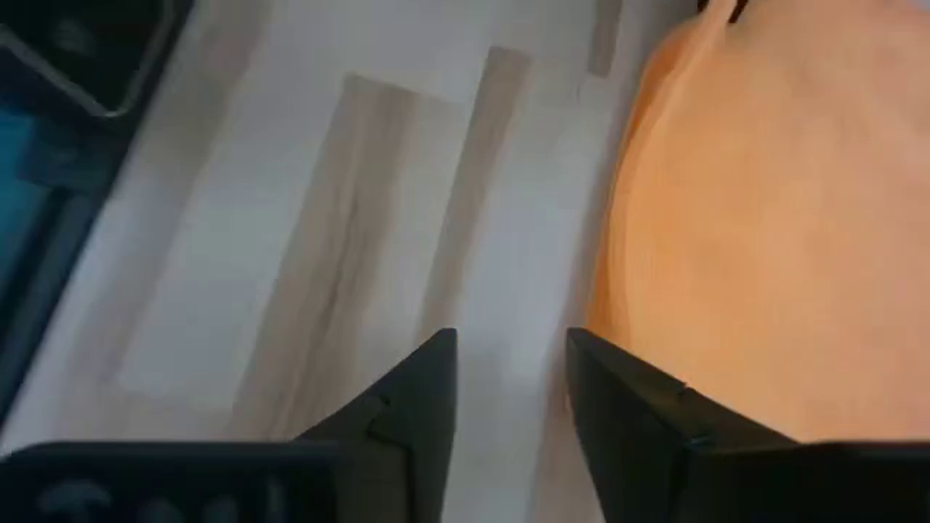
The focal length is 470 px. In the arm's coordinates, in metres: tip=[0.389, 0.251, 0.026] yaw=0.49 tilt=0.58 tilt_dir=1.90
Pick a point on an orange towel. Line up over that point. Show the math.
Orange towel: pixel (770, 218)
Going straight down, the gripper lands at: (487, 348)
Error right in the image: about 0.097 m
Error up in the image: about 0.044 m
Image right, in the arm's axes = (cos(yaw), sin(yaw)) = (cos(0.49), sin(0.49)) = (0.882, 0.471)
Image up, in the arm's axes = (-sin(yaw), cos(yaw)) = (-0.471, 0.882)
Move = error right * image right + error up * image up = 0.097 * (0.882, 0.471) + 0.044 * (-0.471, 0.882) = (0.065, 0.084) m
New position = tip + move = (0.389, 0.251) + (0.065, 0.084) = (0.454, 0.335) m
Length of the move = sqrt(0.065^2 + 0.084^2) = 0.106 m
Already lined up (within 0.02 m)? 0.106 >= 0.02, so no
